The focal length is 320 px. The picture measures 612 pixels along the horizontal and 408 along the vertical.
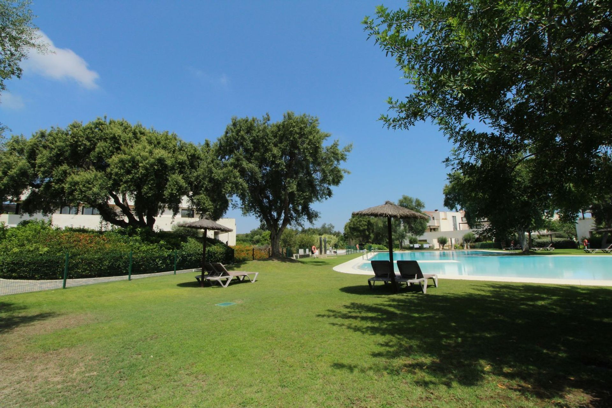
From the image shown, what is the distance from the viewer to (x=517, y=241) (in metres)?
43.6

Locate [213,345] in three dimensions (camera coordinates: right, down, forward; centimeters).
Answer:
(-143, 220, 498)

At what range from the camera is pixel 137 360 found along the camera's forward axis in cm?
446

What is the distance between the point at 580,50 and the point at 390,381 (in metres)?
5.18

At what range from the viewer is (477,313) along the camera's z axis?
6742 millimetres

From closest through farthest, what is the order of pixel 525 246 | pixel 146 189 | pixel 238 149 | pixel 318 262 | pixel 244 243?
pixel 146 189 < pixel 238 149 < pixel 318 262 < pixel 525 246 < pixel 244 243

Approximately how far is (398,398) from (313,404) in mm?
864

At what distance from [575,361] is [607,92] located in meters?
3.63

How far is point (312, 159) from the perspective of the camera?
2308cm

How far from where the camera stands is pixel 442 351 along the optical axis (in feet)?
14.9

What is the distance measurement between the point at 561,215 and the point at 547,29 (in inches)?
172

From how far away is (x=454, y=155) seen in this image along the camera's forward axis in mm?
6289

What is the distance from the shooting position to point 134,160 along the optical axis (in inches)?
744

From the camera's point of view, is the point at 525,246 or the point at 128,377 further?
the point at 525,246

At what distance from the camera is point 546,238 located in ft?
151

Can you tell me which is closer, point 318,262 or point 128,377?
point 128,377

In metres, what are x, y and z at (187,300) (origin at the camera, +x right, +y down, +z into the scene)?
(-3.48, 2.82, 9.40)

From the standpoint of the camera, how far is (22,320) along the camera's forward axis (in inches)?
274

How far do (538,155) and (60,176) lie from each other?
23.4 meters

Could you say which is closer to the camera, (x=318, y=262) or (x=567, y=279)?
(x=567, y=279)

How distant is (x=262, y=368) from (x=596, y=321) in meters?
6.08

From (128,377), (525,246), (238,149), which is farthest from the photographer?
(525,246)

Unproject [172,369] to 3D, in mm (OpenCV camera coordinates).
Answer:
(-1711, 2115, 4105)
